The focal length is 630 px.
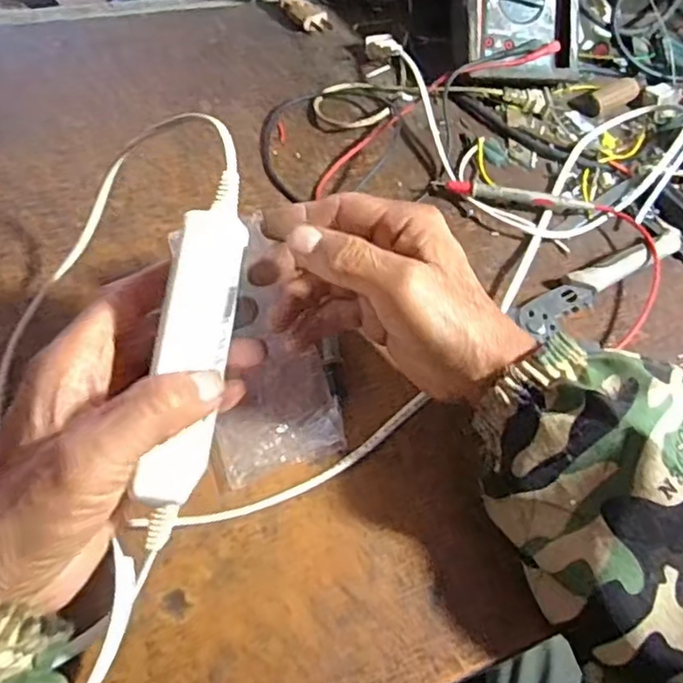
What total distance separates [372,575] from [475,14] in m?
0.425

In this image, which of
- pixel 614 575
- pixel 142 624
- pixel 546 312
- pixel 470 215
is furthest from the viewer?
pixel 470 215

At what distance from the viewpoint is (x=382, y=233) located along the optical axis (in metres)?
0.319

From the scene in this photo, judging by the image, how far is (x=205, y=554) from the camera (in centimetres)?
34.3

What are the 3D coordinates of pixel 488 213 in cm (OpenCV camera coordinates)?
(11.1, -9.7, 45.3)

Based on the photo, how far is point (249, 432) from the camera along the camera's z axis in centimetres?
36.7

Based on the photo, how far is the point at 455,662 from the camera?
31.5 cm

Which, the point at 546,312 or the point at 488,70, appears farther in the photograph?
the point at 488,70

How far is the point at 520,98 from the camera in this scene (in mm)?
513

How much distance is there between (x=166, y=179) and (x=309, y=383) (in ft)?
0.663

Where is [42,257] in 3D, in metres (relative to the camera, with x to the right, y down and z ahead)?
(-0.188, -0.059, 0.436)

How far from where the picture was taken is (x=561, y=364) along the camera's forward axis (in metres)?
0.297

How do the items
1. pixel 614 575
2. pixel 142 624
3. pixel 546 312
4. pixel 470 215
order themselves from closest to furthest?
1. pixel 614 575
2. pixel 142 624
3. pixel 546 312
4. pixel 470 215

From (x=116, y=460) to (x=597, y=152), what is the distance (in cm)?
43.2

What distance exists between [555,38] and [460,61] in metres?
0.089

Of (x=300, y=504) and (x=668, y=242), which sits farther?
(x=668, y=242)

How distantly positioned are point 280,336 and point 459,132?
10.75 inches

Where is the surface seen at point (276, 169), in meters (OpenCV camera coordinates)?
(-0.048, -0.135, 0.481)

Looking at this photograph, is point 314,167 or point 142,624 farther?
point 314,167

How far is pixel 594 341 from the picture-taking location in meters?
0.395

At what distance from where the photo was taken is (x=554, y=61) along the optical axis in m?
0.519

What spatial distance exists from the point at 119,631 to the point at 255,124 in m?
0.357

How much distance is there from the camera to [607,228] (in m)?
0.454
